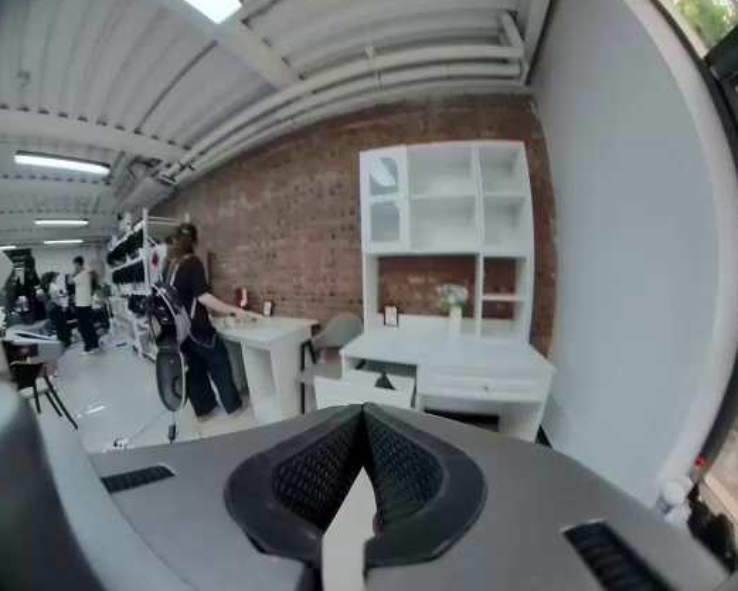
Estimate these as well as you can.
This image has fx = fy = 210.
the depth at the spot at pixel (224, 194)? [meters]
2.038 m.
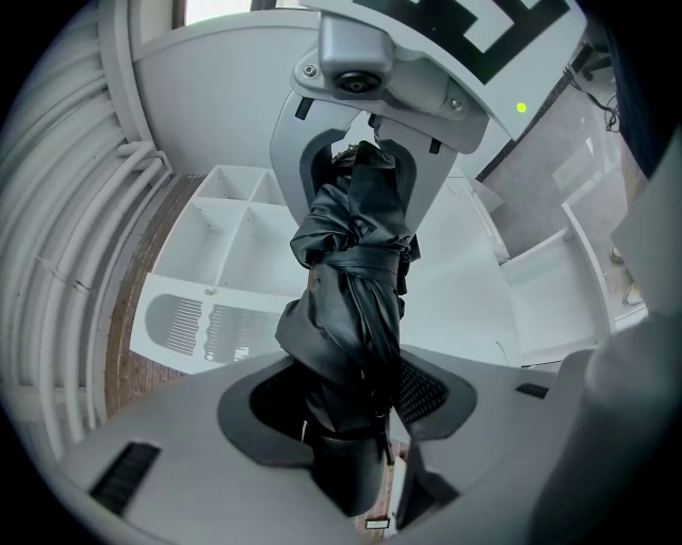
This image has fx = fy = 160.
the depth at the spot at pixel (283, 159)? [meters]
0.079 m.
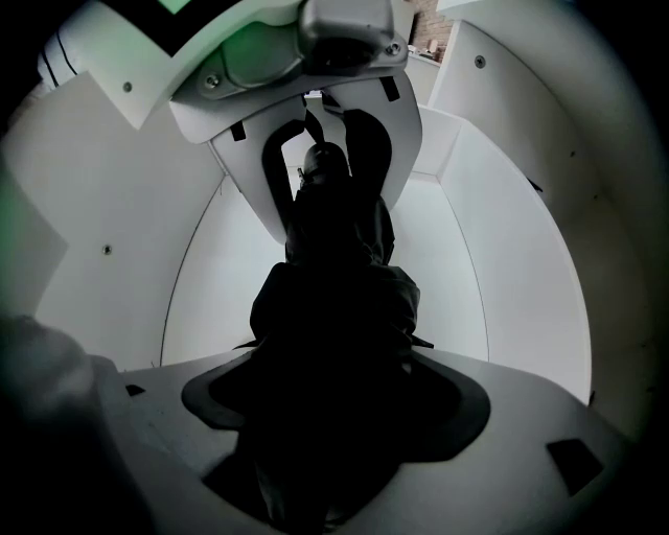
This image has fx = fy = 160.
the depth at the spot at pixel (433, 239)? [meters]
0.138 m.
